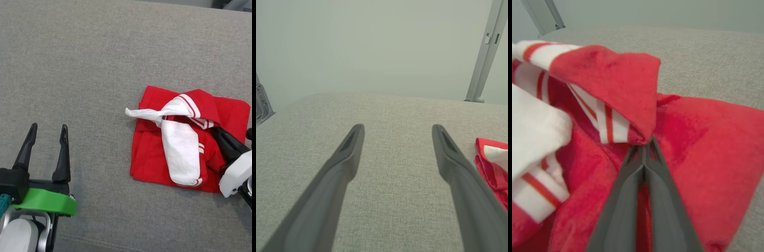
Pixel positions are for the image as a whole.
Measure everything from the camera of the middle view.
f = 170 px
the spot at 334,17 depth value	63.2 cm.
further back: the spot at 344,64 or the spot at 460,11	The spot at 344,64.
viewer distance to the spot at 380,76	73.4 cm.
